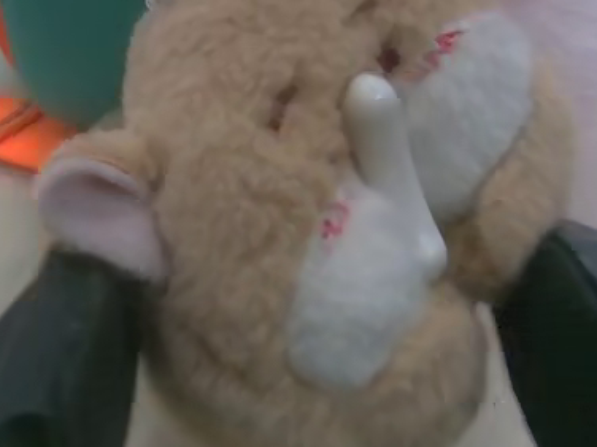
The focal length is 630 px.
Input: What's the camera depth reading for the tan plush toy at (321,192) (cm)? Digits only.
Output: 7.3
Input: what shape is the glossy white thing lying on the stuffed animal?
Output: like a small bowling pin
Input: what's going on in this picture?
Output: a tan plush toy is lying between two dark gripper fingers, with a shiny white pin-shaped object on top of it and some green and orange things in the corner.
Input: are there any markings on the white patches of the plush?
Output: yes, there are small red markings on them.
